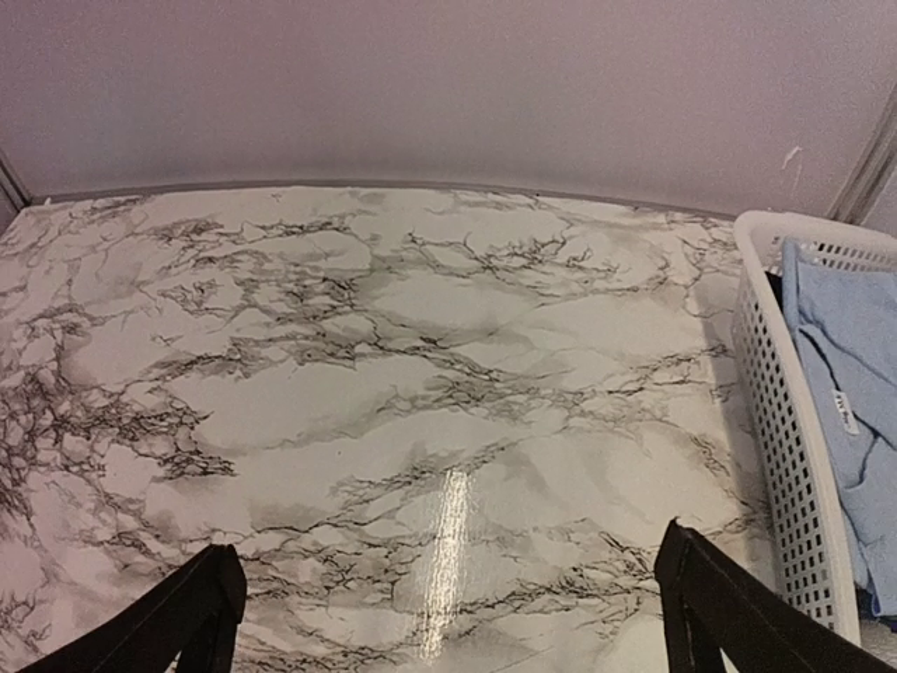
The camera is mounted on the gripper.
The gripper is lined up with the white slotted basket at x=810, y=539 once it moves 9 inches right and 4 inches down.
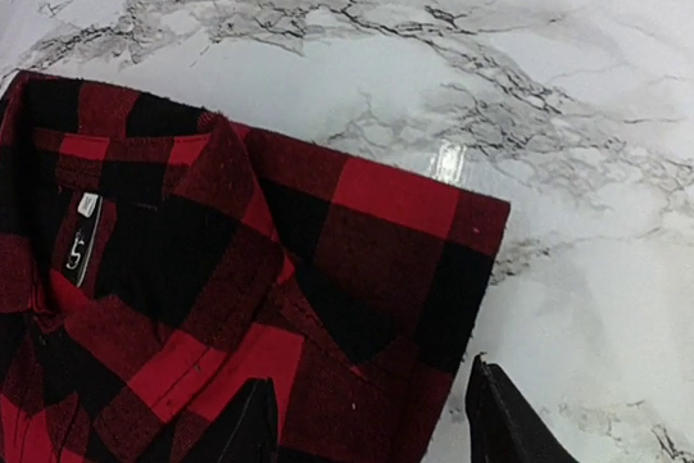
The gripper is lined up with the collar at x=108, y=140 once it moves 4 inches left and 1 inch up.
